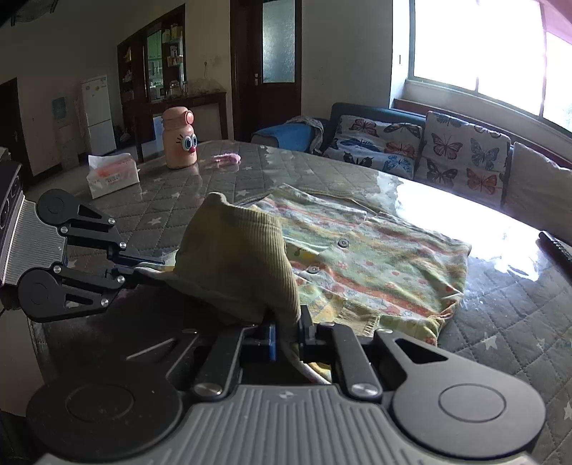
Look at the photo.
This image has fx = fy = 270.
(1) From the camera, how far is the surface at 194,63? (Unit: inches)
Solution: The surface at 194,63 is at a depth of 98.8 inches.
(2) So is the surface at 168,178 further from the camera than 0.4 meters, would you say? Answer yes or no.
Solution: Yes
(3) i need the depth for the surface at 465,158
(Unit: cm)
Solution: Measured from the camera, the surface at 465,158 is 132.3 centimeters away.
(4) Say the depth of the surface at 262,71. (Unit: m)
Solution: The surface at 262,71 has a depth from the camera of 2.440 meters.
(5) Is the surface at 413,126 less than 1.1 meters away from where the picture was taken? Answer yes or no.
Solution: No
